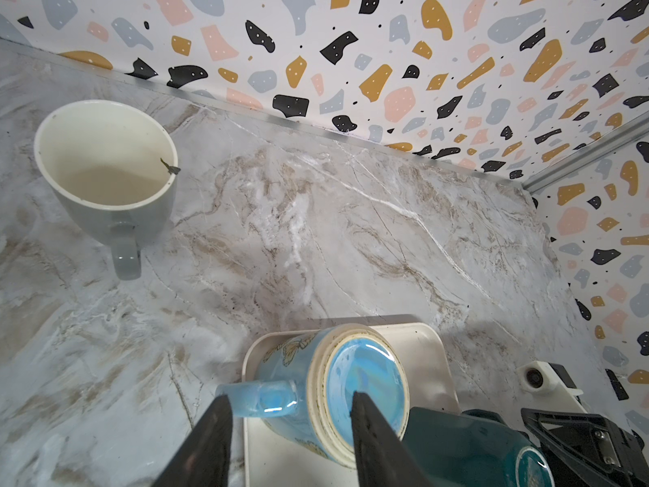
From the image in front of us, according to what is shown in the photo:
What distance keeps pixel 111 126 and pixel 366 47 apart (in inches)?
12.72

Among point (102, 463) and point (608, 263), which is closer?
point (102, 463)

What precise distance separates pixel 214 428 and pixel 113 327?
0.210 m

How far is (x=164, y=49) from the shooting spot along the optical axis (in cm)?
31.9

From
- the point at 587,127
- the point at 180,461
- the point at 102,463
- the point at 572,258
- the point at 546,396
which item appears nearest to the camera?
the point at 180,461

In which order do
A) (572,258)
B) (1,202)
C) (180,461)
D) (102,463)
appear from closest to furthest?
(180,461)
(102,463)
(1,202)
(572,258)

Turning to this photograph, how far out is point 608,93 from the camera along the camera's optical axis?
1.798 feet

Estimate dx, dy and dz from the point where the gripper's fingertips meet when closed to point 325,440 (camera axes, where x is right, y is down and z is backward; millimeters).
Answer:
(11, 56, -71)

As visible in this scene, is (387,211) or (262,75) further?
(387,211)

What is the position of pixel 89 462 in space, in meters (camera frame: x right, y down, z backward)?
(-0.175, 0.152, -0.178)

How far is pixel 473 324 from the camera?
17.59 inches

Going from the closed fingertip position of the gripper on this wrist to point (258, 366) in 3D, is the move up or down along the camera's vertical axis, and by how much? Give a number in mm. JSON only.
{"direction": "down", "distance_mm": 56}

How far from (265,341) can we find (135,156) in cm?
19.5

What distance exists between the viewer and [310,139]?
423 mm

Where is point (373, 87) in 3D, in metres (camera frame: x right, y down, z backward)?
(0.070, -0.219, -0.435)

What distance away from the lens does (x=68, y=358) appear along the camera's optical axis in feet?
0.633

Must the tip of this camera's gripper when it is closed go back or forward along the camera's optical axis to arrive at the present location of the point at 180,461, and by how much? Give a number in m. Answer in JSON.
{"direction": "back", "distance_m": 0.031}

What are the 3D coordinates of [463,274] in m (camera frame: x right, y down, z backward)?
(0.227, 0.049, -0.483)

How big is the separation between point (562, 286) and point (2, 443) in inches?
33.67

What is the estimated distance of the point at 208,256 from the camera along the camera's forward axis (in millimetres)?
279

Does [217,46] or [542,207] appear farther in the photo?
[542,207]

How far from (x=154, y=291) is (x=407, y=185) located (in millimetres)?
420

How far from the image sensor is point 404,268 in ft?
1.373

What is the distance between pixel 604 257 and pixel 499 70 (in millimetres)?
479

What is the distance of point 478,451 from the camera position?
259 millimetres

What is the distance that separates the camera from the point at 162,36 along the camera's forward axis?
30.8 centimetres

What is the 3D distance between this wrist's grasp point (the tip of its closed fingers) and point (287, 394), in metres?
0.089
